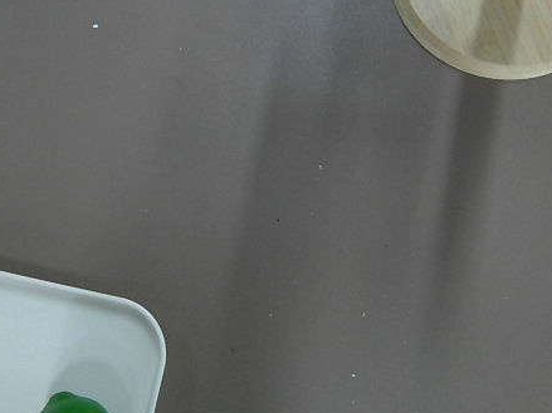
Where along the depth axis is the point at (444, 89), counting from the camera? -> 39.0 centimetres.
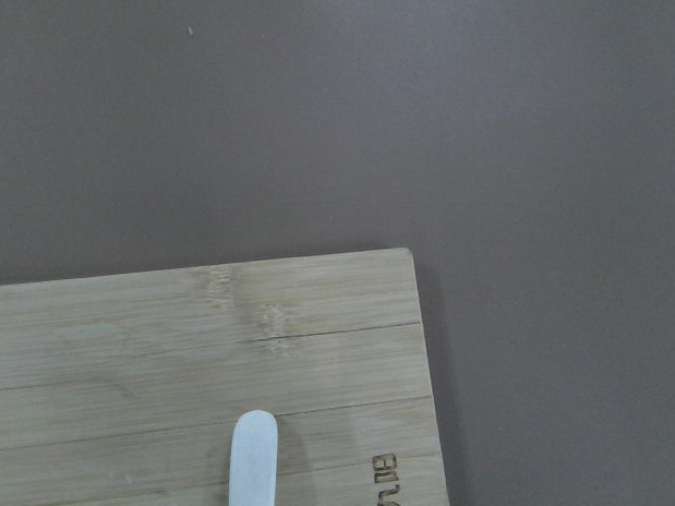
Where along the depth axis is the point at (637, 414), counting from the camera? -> 23.1 centimetres.
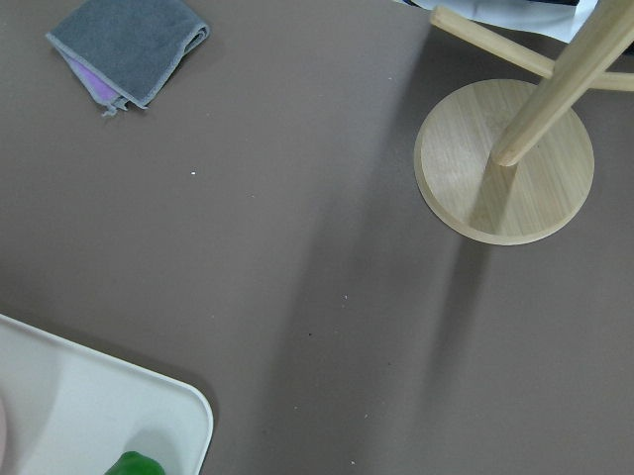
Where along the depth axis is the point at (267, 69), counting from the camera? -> 44.7 centimetres.
